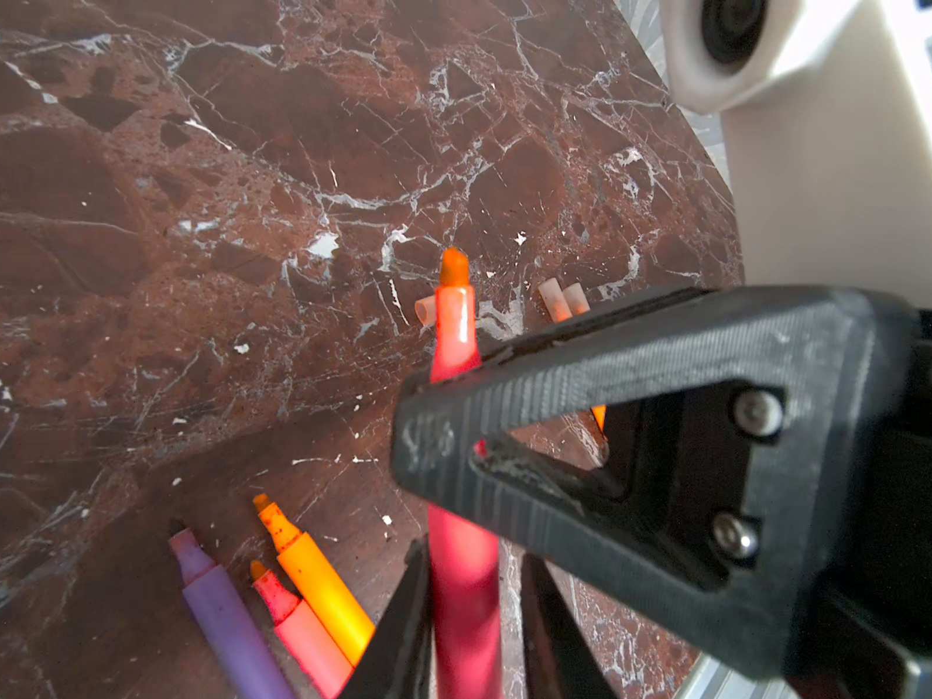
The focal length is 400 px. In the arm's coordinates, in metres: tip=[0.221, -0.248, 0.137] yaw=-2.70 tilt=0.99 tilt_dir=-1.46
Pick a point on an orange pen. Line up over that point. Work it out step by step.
Orange pen: at (329, 598)
Spot straight below the gripper: (475, 577)
Offset right in the picture ≈ -0.017 m
Offset up in the picture ≈ -0.012 m
Picture right, in the arm's axes = (cos(yaw), sin(yaw)) = (cos(-2.70), sin(-2.70)) = (-0.904, -0.427)
Picture up, in the arm's axes = (-sin(yaw), cos(yaw)) = (0.427, -0.904)
Move = offset right · picture right + offset up · picture up = -0.017 · (-0.904, -0.427) + (-0.012) · (0.427, -0.904) = (0.010, 0.018) m
Target = tip + move = (0.221, -0.248) + (0.010, 0.018) = (0.231, -0.230) m
Length of the move = √(0.010² + 0.018²) = 0.021 m
Lined up to begin with (within 0.02 m)? 0.021 ≥ 0.02, so no
